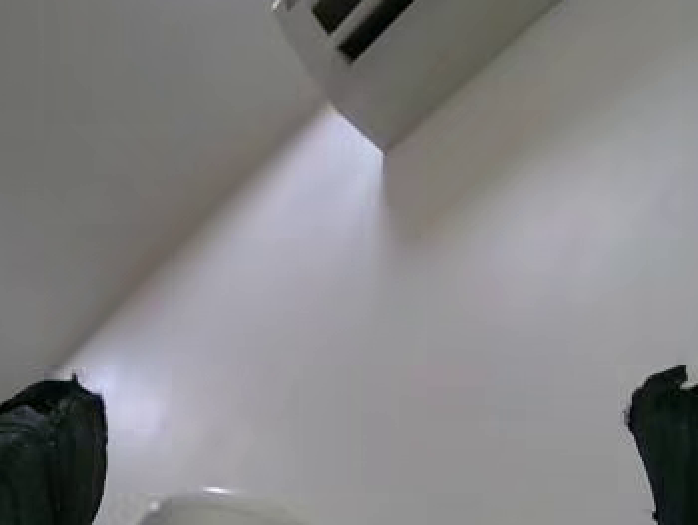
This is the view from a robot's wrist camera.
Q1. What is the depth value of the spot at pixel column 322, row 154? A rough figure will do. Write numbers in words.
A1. thirty-two inches

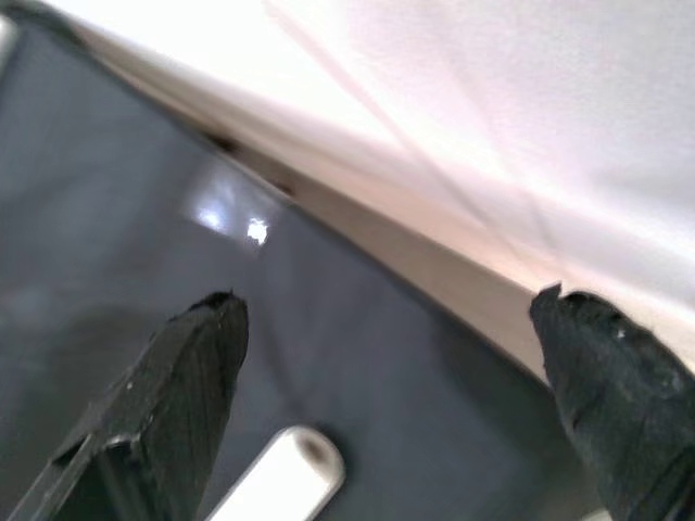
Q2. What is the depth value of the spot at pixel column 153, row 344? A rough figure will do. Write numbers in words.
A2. three inches

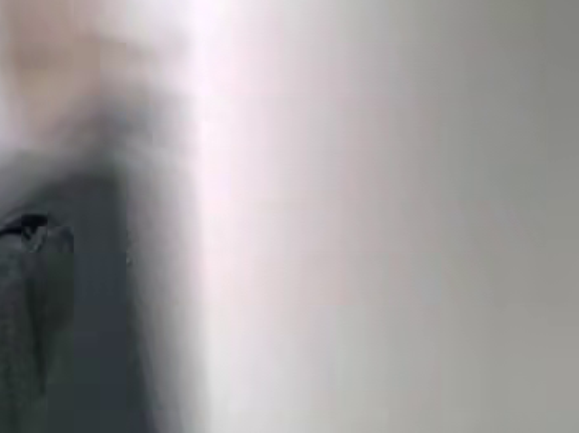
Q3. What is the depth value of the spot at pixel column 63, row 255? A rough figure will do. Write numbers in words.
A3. four inches

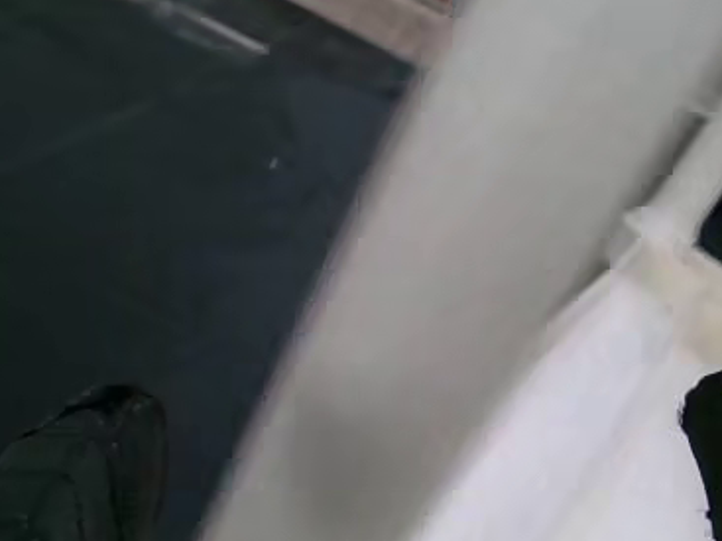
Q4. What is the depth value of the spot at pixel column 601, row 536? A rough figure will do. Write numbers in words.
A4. twelve inches

